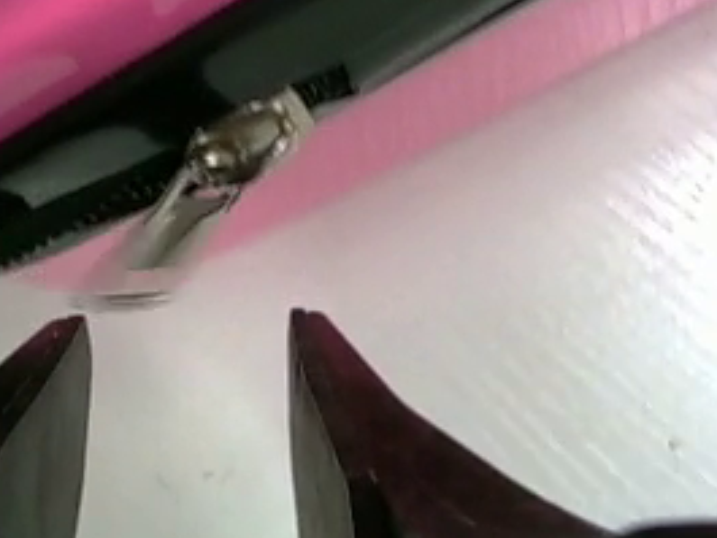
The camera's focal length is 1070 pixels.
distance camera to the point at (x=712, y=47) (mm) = 239
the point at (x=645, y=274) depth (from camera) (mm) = 234
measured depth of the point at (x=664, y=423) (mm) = 230
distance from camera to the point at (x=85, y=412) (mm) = 140
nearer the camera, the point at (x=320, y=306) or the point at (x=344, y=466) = point at (x=344, y=466)
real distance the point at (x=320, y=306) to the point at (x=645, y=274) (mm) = 69
